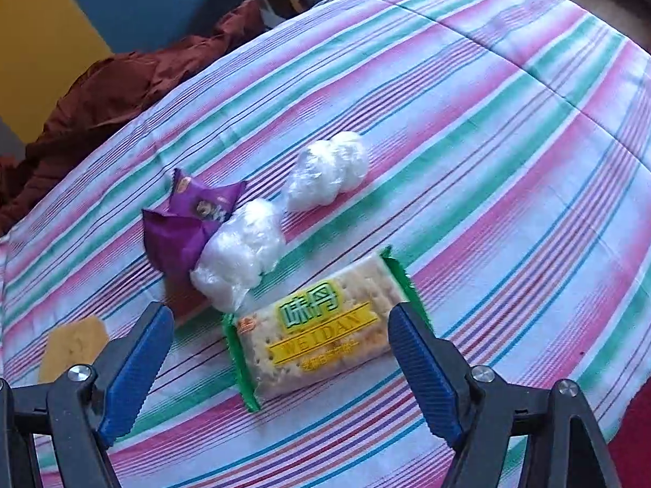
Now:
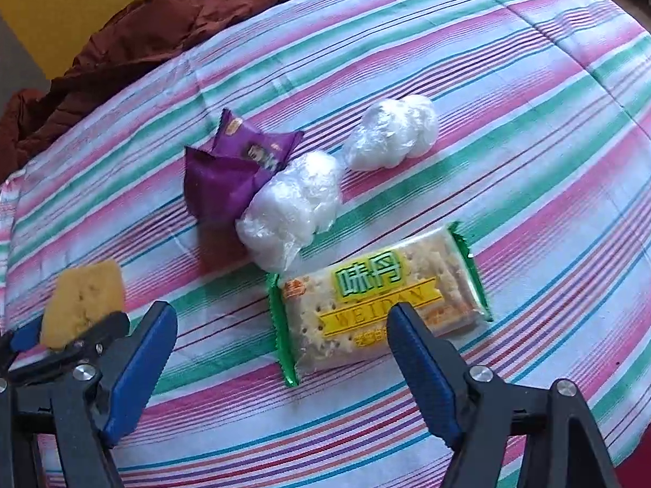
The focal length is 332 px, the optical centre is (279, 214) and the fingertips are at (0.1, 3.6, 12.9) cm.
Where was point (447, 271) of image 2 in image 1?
[381, 294]
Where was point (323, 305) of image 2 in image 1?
[271, 337]
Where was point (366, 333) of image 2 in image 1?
[312, 358]
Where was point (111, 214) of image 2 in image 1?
[90, 272]
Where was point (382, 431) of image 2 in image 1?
[342, 445]
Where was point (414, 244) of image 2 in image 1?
[347, 273]
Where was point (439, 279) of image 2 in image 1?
[374, 303]
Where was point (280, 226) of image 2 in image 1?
[226, 272]
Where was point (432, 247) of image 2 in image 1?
[365, 274]
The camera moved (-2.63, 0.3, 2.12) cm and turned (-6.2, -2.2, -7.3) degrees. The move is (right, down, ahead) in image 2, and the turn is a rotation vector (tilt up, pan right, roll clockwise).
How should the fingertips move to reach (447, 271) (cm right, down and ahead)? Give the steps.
Same point in image 1: (381, 294)
Lens distortion: too large to triangulate
Estimated depth ≈ 14.4 cm
Right of the camera ≈ 8.1 cm
Down from the camera ≈ 2.8 cm
Offset = (right, down, depth) - fingertips = (8.1, 2.8, 14.4) - (0.1, 3.6, 12.9) = (8.0, -0.8, 1.5) cm
Between the fingers? no
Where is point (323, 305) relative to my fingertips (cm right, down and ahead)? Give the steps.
Same point in image 1: (271, 337)
Lens distortion: small
Without the rotation = (271, 337) rotated by (6.2, 2.2, 7.3) degrees = (271, 296)
Parallax in x = 271 - 323 = -52 px
Pixels from centre = 271 - 279 = -8 px
Depth = (focal length × move right - pixels from centre × move ahead) / parallax = (332 × (-2.63) - (-8) × 2.12) / (-52) = (-873.16 - (-16.96)) / (-52) = -856.2 / (-52) = 16.5 cm
Right of the camera ≈ 2.3 cm
Down from the camera ≈ 4.7 cm
Offset = (right, down, depth) - fingertips = (2.3, 4.7, 16.5) - (0.1, 3.6, 12.9) = (2.2, 1.1, 3.6) cm
Between the fingers? no
